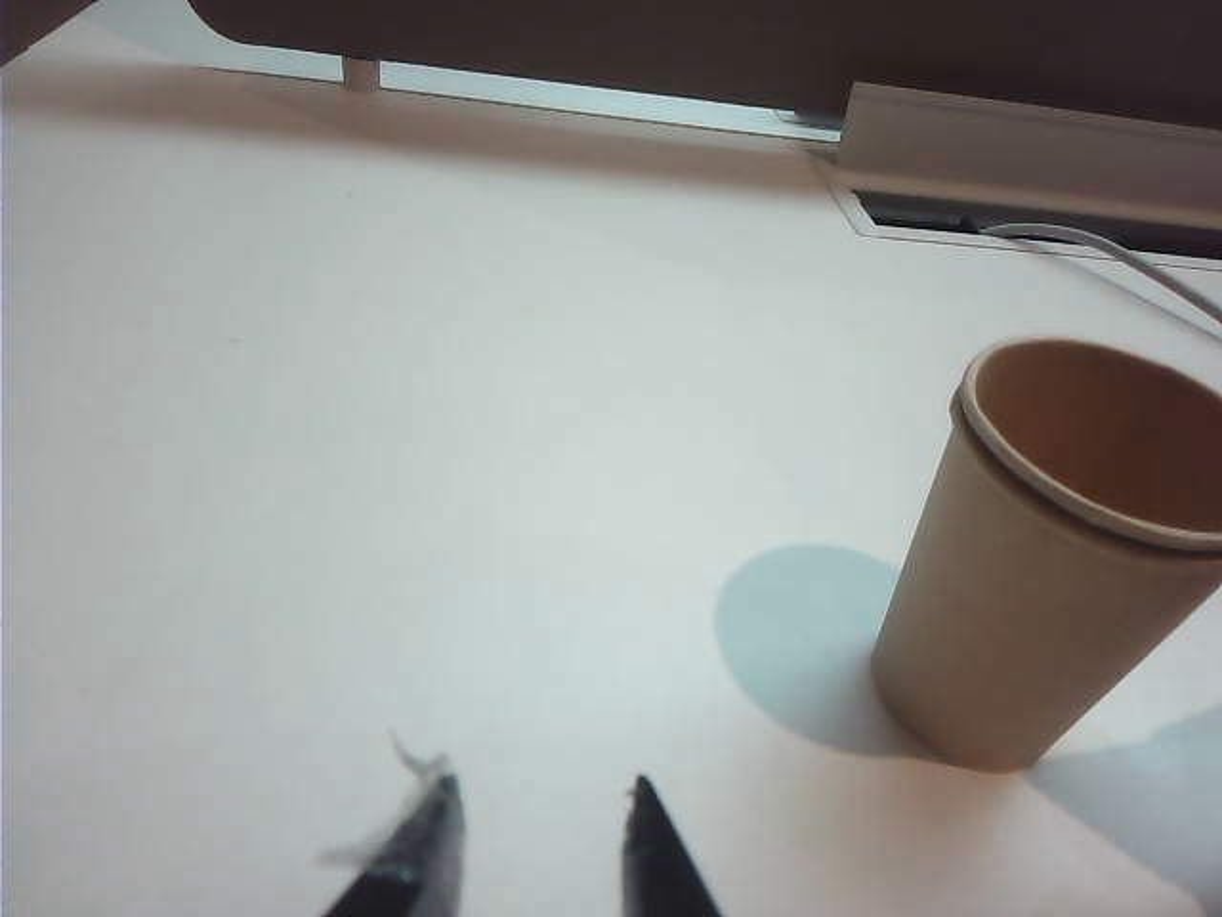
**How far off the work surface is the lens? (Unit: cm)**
19.9 cm.

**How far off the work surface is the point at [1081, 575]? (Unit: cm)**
8.2 cm.

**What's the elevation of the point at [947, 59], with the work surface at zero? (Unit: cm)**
7.0 cm.

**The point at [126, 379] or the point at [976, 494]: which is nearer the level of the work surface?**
The point at [126, 379].

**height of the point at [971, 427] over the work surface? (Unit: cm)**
9.6 cm.

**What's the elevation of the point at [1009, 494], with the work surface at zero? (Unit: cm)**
9.2 cm.

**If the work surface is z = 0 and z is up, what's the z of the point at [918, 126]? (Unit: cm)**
3.5 cm.

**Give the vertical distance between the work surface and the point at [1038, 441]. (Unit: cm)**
7.2 cm.

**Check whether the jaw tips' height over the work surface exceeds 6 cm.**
Yes.

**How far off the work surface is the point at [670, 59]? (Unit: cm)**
4.7 cm.

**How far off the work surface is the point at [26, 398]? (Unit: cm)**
0.0 cm.

